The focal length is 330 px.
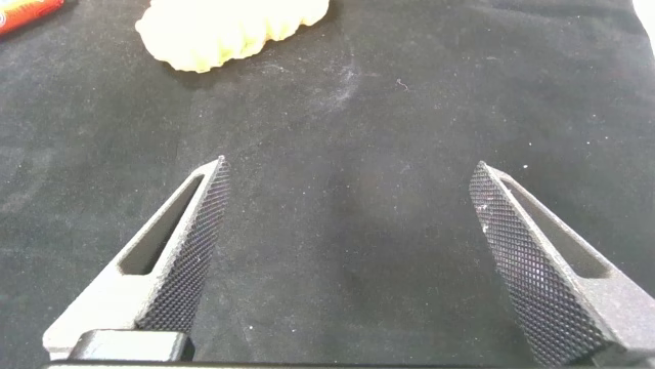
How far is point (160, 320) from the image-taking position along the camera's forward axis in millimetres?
78

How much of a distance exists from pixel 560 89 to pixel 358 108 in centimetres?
14.9

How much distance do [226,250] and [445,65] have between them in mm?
203

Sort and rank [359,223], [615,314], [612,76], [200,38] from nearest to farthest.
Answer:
1. [615,314]
2. [359,223]
3. [200,38]
4. [612,76]

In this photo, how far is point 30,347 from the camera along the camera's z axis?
17.5cm

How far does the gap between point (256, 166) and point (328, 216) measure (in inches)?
2.25

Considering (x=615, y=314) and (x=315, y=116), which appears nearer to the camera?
(x=615, y=314)

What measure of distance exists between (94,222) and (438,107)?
9.28 inches

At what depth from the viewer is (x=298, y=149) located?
0.220 m

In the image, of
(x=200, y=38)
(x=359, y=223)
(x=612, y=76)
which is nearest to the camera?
(x=359, y=223)

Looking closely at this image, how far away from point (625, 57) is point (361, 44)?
203 millimetres

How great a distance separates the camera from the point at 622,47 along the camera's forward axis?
0.256 meters

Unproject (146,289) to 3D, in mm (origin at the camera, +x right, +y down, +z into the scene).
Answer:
(-41, 23, 76)

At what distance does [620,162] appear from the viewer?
0.714 ft

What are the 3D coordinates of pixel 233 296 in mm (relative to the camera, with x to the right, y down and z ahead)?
(-51, 61, 186)

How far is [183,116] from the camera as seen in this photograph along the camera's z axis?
229 millimetres

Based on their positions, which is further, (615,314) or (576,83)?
(576,83)

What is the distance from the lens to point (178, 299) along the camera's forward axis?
8.7 cm

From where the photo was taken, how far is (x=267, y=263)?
0.193 m

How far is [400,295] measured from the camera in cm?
18.6

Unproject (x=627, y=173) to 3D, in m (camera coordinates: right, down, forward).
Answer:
(0.198, -0.009, 0.215)

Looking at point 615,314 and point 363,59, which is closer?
point 615,314

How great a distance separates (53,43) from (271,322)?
0.869 feet
